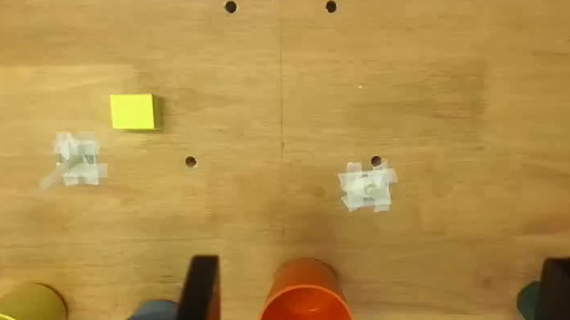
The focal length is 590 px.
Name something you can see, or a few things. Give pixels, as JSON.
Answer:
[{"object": "blue cup", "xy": [150, 313]}]

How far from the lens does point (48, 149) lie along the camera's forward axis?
51.9cm

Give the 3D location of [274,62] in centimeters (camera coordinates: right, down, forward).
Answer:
(-0.9, -8.0, 49.8)

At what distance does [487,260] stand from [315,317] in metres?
0.161

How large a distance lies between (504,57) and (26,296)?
17.78 inches

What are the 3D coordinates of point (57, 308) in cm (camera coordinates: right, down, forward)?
(-20.8, 13.6, 52.9)

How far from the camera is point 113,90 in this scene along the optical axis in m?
0.506

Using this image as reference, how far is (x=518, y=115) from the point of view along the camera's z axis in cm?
50.1

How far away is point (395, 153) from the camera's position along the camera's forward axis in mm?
511

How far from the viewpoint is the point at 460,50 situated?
0.492 meters

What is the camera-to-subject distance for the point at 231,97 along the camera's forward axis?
1.657 feet

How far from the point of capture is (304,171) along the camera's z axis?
20.35 inches

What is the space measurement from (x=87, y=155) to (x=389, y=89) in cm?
26.6

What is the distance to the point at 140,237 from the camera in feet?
1.754

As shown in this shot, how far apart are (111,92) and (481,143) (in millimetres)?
315

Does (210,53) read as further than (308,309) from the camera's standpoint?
No
